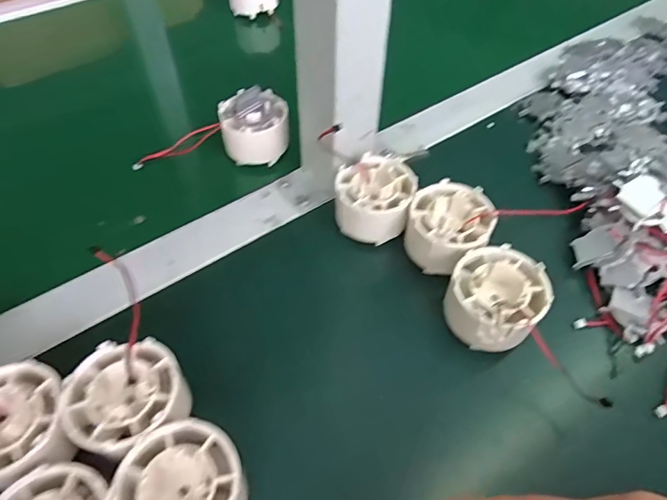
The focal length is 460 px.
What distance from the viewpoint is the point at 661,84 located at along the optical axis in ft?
1.430

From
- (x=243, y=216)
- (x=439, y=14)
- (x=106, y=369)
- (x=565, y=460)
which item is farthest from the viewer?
(x=439, y=14)

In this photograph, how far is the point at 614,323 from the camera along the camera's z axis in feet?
0.906

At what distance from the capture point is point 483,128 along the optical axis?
403 millimetres

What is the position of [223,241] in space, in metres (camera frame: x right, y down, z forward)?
(-0.075, -0.006, 0.317)

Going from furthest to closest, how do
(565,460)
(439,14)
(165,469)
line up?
(439,14) > (565,460) > (165,469)

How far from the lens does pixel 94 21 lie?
1.882 ft

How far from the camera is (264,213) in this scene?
33.7 cm

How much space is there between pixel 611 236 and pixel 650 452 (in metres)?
0.126

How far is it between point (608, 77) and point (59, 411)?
49.1 centimetres

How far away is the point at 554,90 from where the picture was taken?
0.420 metres

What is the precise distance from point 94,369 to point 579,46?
522mm

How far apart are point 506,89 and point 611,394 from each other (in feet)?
0.931

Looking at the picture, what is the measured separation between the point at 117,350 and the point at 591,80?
43.9 centimetres

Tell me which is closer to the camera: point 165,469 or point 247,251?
point 165,469

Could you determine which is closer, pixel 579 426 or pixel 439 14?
pixel 579 426

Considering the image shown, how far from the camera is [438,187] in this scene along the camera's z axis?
301 mm

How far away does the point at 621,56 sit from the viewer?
1.494 ft

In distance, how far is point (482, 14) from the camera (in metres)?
2.036

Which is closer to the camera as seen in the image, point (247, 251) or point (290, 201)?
point (247, 251)

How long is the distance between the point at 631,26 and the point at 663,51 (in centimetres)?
5.6

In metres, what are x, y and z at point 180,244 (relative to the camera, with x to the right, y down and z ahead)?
(-0.103, -0.004, 0.312)

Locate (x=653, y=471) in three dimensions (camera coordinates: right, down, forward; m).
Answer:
(0.168, 0.116, 0.243)
